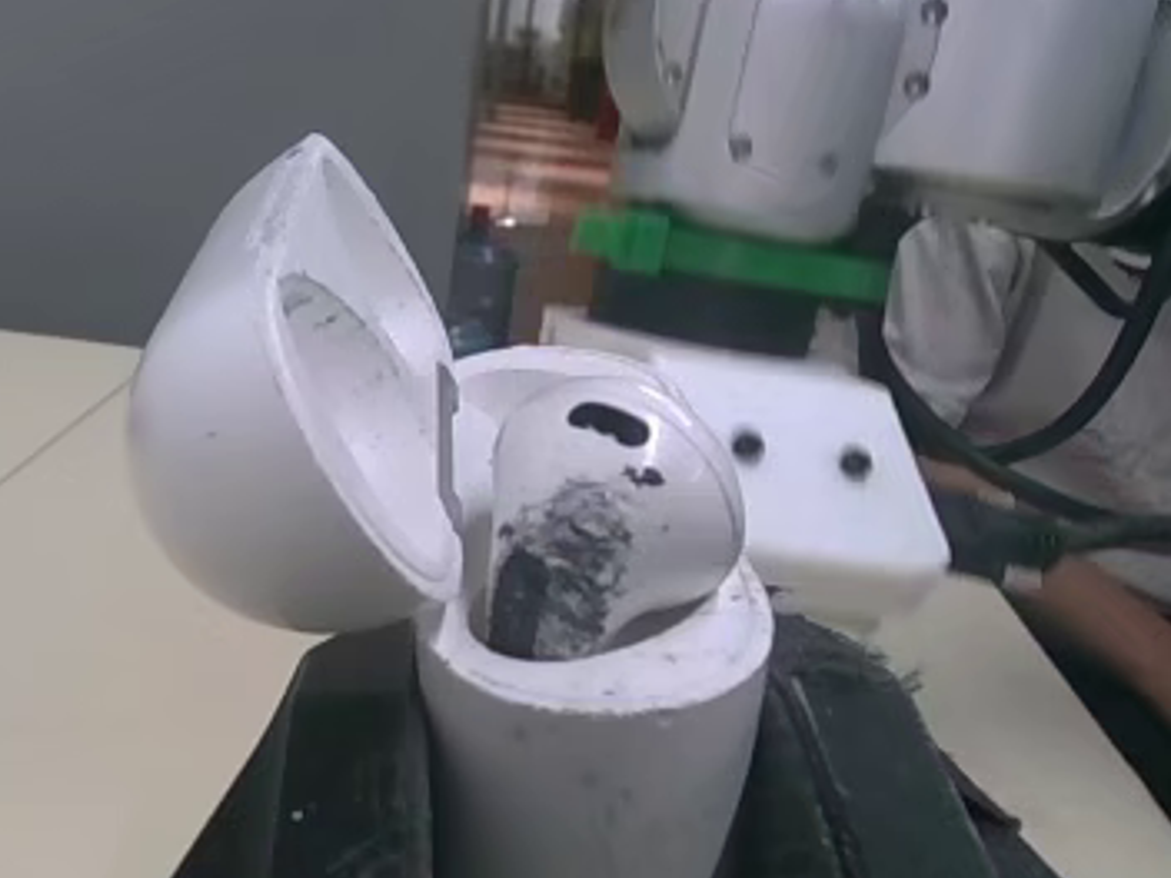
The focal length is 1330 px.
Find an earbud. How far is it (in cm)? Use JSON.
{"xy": [617, 493], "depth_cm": 7.3}
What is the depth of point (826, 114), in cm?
25.6
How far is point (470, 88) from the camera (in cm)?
78.7
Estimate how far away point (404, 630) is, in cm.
7.8
